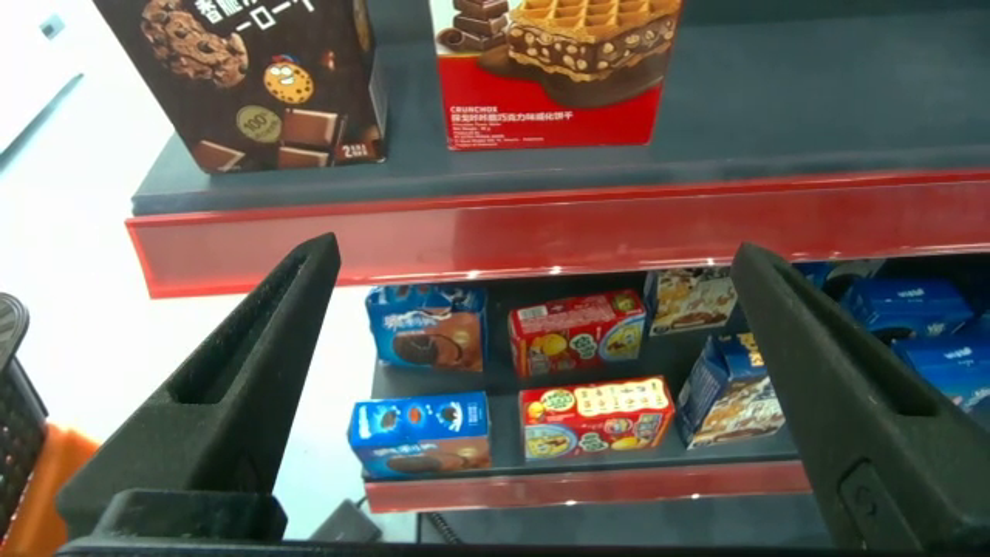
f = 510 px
Which way, left or right, is the correct direction to pan the camera to centre the red shelf lip?
A) right
B) left
A
If this photo were mirrored left to right, would the brown cookie box at x=204, y=47 end up on the right half?
A) no
B) yes
B
